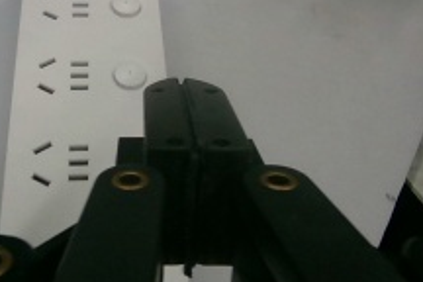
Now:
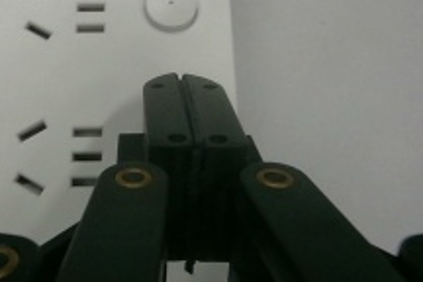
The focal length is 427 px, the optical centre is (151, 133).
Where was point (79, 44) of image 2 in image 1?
[72, 97]
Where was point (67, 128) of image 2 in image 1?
[66, 147]
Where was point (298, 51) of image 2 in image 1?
hidden
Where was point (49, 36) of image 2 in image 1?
[53, 92]
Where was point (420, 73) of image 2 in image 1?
[295, 121]
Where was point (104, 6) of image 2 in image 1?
[88, 75]
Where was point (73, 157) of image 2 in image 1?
[69, 165]
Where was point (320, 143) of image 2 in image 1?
hidden
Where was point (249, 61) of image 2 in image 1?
hidden
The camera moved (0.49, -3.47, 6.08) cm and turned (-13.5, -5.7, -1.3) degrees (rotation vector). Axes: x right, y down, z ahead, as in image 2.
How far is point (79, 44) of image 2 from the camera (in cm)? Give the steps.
Match in image 1: (72, 97)
Lens distortion: small
With the camera's turn undone = (72, 97) rotated by (13.5, 5.7, 1.3) degrees = (115, -9)
Disparity in y = -9 - 44 = -53 px
Pixels from centre = -9 - 133 = -142 px
Depth = (focal length × move down - pixels from centre × move ahead) / disparity = (427 × (-3.47) - (-142) × 6.08) / (-53) = (-1481.69 - (-863.36)) / (-53) = -618.33 / (-53) = 11.7 cm
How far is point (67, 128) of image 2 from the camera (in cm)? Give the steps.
Match in image 1: (66, 147)
Lens distortion: small
With the camera's turn undone = (66, 147) rotated by (13.5, 5.7, 1.3) degrees = (109, 44)
Disparity in y = 44 - 128 = -84 px
Pixels from centre = 44 - 133 = -89 px
Depth = (focal length × move down - pixels from centre × move ahead) / disparity = (427 × (-3.47) - (-89) × 6.08) / (-84) = (-1481.69 - (-541.12)) / (-84) = -940.57 / (-84) = 11.2 cm
